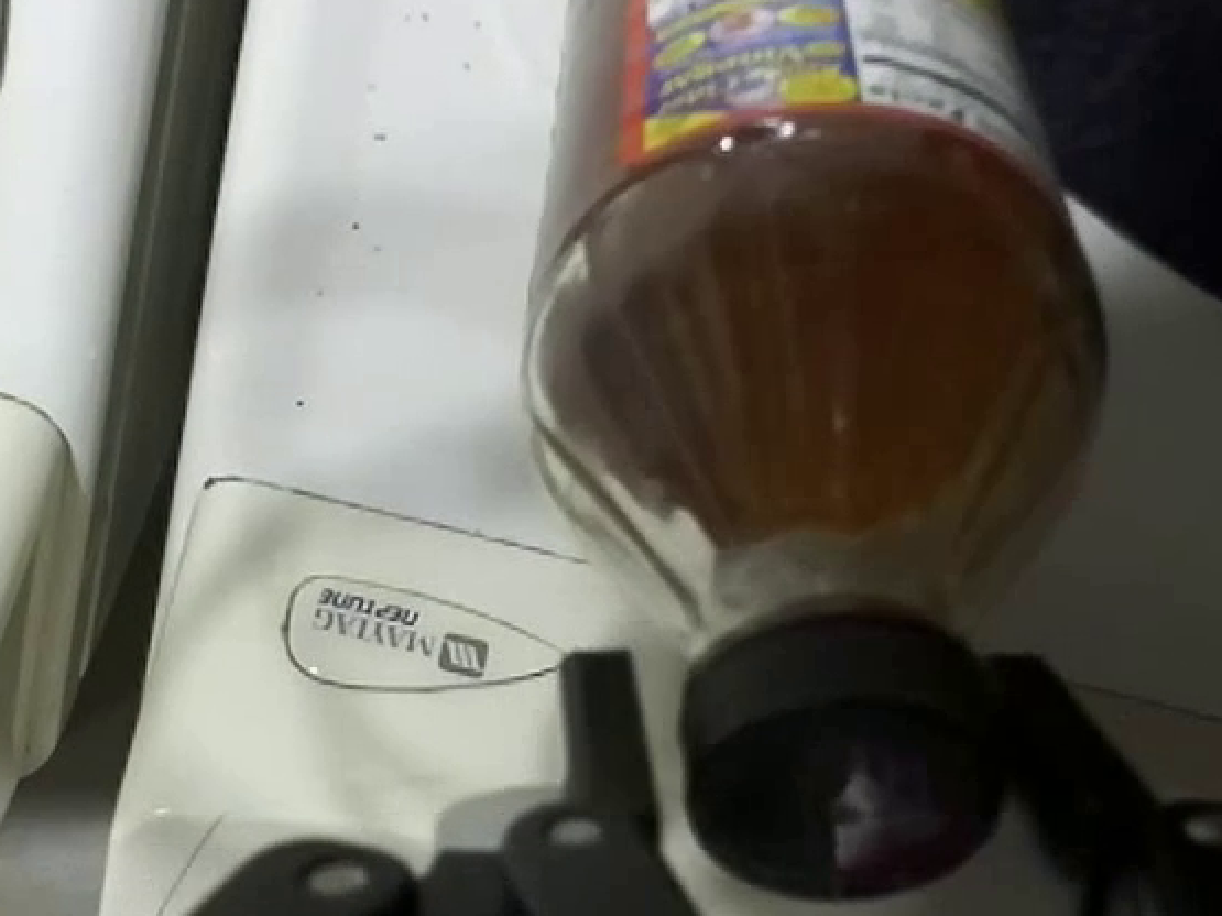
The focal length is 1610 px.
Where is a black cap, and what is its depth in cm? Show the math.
Position in the image: (831, 712)
Opposite edges: (689, 771), (985, 743)
Apparent size = √((985 - 689)² + (771 - 743)²) = 297 px
Actual size ≈ 2.8 cm
Depth = focal length × actual size / apparent size = 1610 × 2.8 / 297 = 15.2 cm
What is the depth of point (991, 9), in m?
0.229
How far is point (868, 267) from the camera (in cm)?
18.1
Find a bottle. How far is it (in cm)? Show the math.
Position in the image: (813, 355)
Opposite edges: (534, 317), (1099, 390)
Apparent size = √((1099 - 534)² + (390 - 317)²) = 570 px
Actual size ≈ 6.9 cm
Depth = focal length × actual size / apparent size = 1610 × 6.9 / 570 = 19.5 cm
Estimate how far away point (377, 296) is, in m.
0.349
